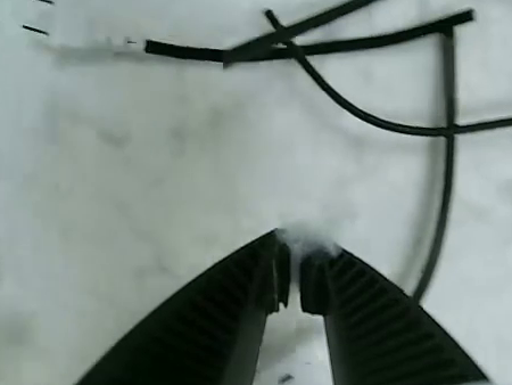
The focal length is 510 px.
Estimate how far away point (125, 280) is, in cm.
22.1
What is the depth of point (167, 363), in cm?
8.8
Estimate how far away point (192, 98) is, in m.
0.206
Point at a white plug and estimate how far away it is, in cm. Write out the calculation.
Location: (65, 29)
Endpoints: (76, 50), (88, 17)
Span in the image = √((88 - 76)² + (50 - 17)²) = 35 px
Real span ≈ 1.4 cm
Depth = focal length · real span / span in the image = 510 · 1.4 / 35 = 20.4 cm
